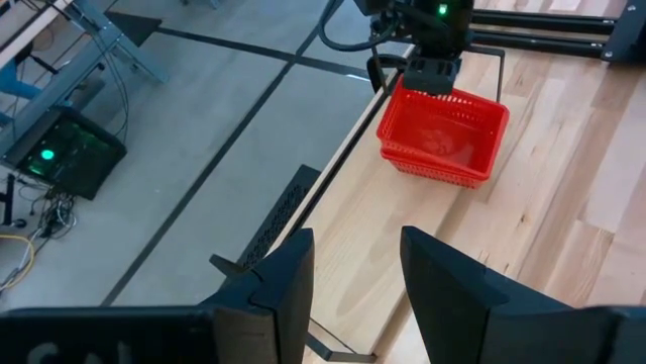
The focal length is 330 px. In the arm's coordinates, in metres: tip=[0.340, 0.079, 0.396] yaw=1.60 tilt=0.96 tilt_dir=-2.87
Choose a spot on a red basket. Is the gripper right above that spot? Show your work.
Red basket: at (440, 131)
Going straight down, the gripper lands at: (436, 356)
Gap right in the picture ~ 0.065 m
Gap up in the picture ~ 0.304 m
Picture right, in the arm's axes = (cos(yaw), sin(yaw)) = (cos(1.60), sin(1.60)) = (-0.029, 1.000)
Picture up, in the arm's axes = (-sin(yaw), cos(yaw)) = (-1.000, -0.029)
Move = gap right * picture right + gap up * picture up = 0.065 * (-0.029, 1.000) + 0.304 * (-1.000, -0.029) = (-0.306, 0.056) m
Goal = tip + move = (0.340, 0.079) + (-0.306, 0.056) = (0.034, 0.135) m
Length of the move = sqrt((-0.306)**2 + 0.056**2) = 0.311 m
Lined up (within 0.02 m)? 0.311 >= 0.02, so no
